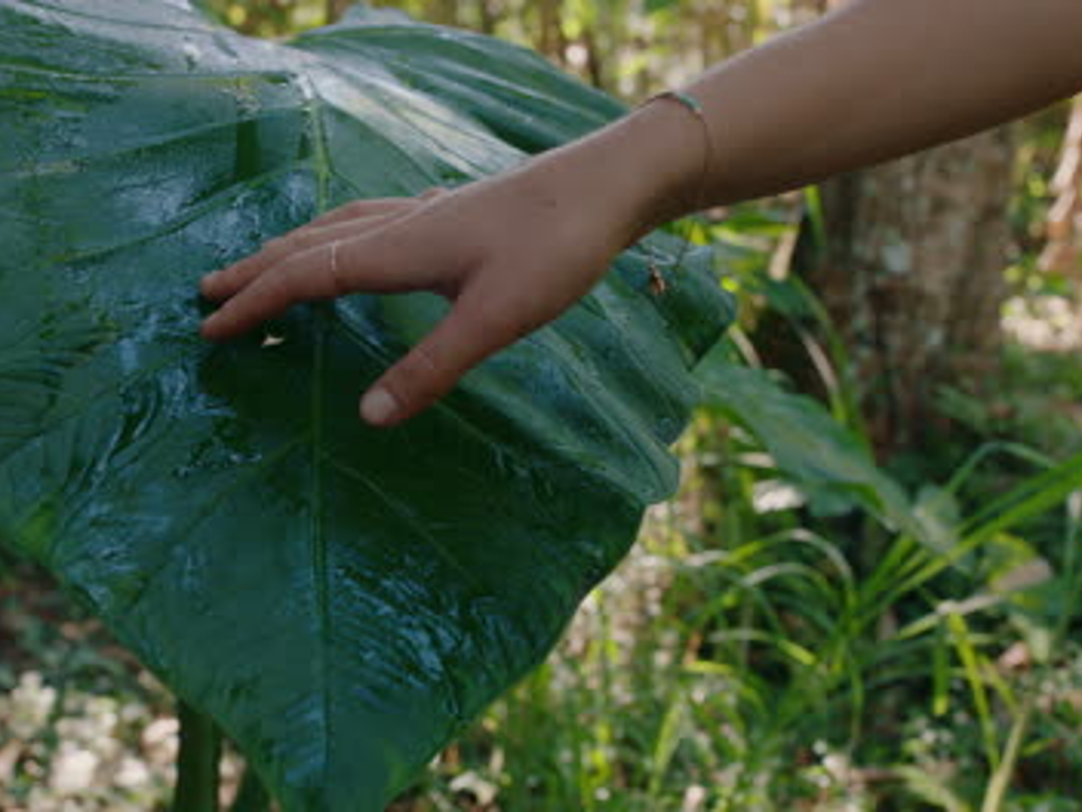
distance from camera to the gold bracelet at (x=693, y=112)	0.795 m
